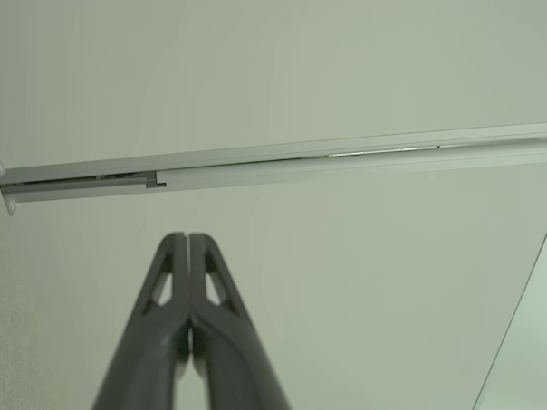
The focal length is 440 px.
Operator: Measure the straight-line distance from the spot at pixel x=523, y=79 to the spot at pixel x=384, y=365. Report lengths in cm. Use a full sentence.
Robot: The Euclidean distance from the spot at pixel x=523, y=79 to the spot at pixel x=384, y=365 measures 70.1 centimetres.
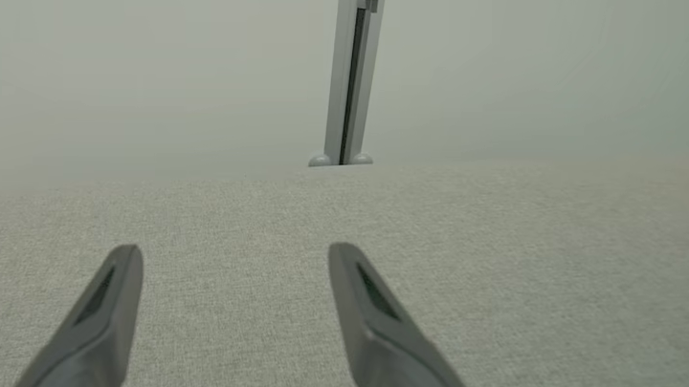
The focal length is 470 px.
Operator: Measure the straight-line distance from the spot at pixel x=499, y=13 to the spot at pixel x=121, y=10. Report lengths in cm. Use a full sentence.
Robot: The Euclidean distance from the spot at pixel x=499, y=13 to the spot at pixel x=121, y=10 measures 58.4 centimetres.
